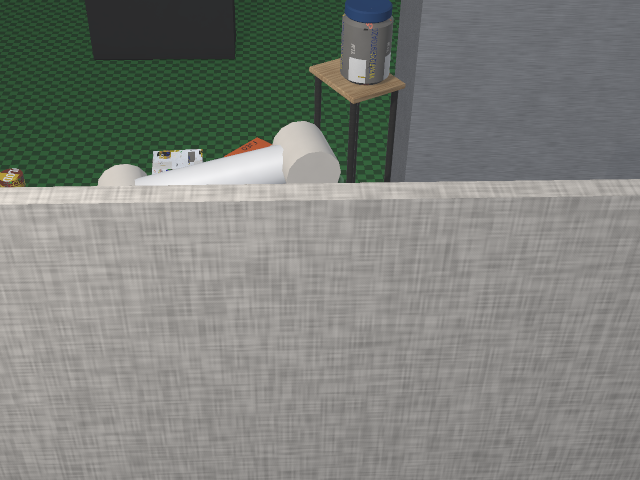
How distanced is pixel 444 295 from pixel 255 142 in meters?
0.644

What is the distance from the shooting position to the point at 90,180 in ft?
8.819

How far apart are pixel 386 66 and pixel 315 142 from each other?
207 millimetres

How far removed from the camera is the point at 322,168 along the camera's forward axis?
3.108 feet

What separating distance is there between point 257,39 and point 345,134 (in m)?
0.820

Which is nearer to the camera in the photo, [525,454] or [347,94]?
[525,454]

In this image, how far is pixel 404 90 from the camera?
2.315 m

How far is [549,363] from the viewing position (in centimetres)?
68.6

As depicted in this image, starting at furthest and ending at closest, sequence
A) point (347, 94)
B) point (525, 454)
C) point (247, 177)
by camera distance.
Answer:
1. point (347, 94)
2. point (247, 177)
3. point (525, 454)

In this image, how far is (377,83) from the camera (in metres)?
1.106

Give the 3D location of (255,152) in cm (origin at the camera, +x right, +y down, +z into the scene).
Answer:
(-7.4, -10.0, 97.1)

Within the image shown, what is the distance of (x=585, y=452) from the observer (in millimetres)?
761

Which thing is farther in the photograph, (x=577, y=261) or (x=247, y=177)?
(x=247, y=177)

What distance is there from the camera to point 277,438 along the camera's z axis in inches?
28.56

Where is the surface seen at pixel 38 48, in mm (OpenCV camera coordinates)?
(-1132, -770, 3409)

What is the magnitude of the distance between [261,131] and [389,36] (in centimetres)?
190.2

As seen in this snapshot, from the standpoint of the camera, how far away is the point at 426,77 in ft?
7.037

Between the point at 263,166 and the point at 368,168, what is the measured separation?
183.8cm

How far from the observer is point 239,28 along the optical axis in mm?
3600

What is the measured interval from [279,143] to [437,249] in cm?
40.6

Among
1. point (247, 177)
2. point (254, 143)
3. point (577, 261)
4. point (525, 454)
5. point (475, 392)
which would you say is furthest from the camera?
point (254, 143)

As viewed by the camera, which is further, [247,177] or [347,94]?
[347,94]

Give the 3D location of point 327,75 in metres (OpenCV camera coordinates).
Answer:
(0.010, -0.217, 1.121)
